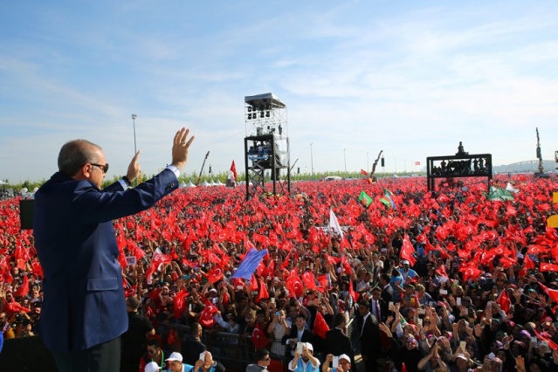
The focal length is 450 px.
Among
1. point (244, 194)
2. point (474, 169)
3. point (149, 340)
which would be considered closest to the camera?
point (149, 340)

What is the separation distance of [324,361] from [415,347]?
1.25 metres

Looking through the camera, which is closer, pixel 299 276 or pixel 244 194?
pixel 299 276

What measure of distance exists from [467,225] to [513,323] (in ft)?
25.1

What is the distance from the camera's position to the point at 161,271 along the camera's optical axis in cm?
1103

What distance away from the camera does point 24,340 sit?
5070 mm

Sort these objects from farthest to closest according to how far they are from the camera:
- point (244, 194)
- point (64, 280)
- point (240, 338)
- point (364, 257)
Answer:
point (244, 194)
point (364, 257)
point (240, 338)
point (64, 280)

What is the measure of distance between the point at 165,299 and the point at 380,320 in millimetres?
3853

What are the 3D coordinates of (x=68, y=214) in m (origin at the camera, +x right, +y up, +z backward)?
(-0.91, -0.12, -1.94)

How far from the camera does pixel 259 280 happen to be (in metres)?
9.24

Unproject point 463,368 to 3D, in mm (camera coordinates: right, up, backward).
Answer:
(2283, -2256, -5574)

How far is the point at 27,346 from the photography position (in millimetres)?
5047

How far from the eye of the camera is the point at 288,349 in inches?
256

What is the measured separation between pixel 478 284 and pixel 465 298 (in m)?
1.36

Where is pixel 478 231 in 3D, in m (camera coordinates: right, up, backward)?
(6.38, -1.46, -14.34)

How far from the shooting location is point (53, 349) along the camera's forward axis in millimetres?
1953

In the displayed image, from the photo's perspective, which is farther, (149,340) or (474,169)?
(474,169)

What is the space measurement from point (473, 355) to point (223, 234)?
30.9 ft

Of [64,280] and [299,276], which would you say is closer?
[64,280]

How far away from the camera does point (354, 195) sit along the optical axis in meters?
32.6

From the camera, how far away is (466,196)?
24.2 meters

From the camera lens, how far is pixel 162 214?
76.2 feet

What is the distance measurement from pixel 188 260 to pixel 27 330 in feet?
17.2
